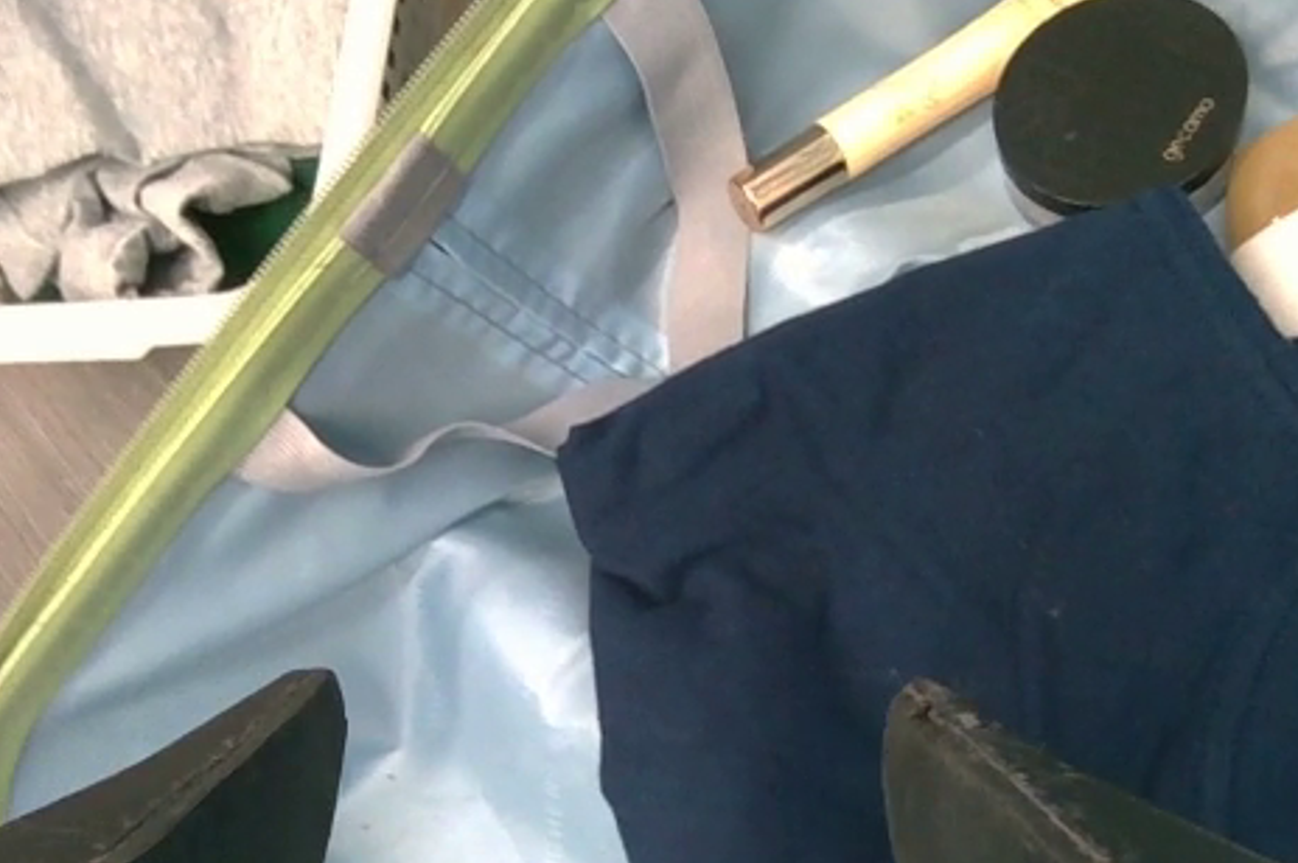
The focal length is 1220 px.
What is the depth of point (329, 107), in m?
0.32
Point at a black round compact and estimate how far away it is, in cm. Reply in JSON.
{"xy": [1125, 77], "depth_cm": 31.2}
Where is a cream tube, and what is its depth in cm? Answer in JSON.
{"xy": [926, 93], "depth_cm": 33.1}
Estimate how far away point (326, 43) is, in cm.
33.7
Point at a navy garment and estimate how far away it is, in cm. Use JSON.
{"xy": [1010, 486], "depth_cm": 29.4}
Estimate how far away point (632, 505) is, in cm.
33.7
